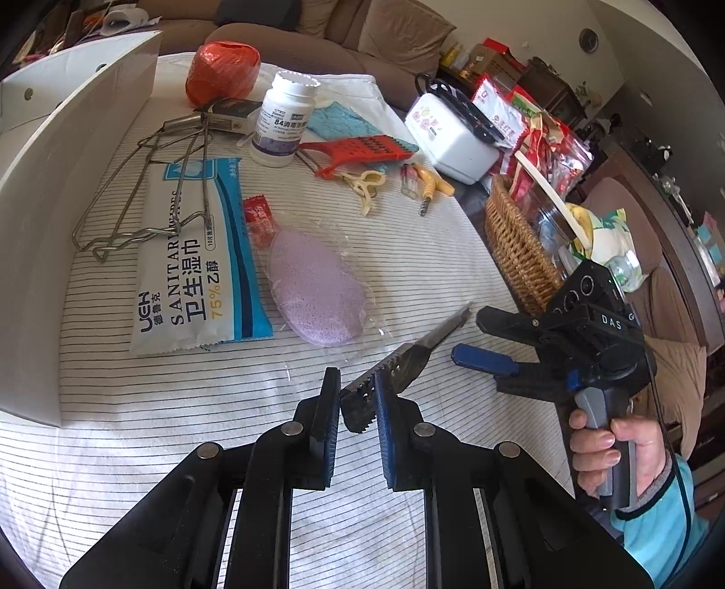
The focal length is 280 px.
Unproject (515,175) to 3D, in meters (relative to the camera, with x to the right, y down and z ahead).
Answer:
(0.270, -0.213, 0.382)

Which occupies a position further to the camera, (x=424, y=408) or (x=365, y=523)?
(x=424, y=408)

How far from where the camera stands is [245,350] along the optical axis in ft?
0.510

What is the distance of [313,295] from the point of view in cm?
17.7

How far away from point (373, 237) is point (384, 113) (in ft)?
1.302

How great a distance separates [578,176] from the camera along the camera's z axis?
1.461ft

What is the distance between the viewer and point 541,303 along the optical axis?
299 millimetres

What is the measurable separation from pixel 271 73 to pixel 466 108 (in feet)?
1.241

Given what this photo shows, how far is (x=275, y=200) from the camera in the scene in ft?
0.747

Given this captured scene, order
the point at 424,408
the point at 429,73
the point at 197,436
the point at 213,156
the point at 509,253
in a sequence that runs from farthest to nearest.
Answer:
the point at 429,73
the point at 509,253
the point at 213,156
the point at 424,408
the point at 197,436

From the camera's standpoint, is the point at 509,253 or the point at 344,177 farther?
the point at 509,253

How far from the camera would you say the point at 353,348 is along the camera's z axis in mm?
191

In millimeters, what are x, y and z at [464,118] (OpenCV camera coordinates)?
(173, -293, 352)

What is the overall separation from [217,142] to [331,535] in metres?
0.352

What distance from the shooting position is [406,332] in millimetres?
219

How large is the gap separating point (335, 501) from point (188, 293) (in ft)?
0.472

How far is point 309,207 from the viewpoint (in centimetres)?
24.1
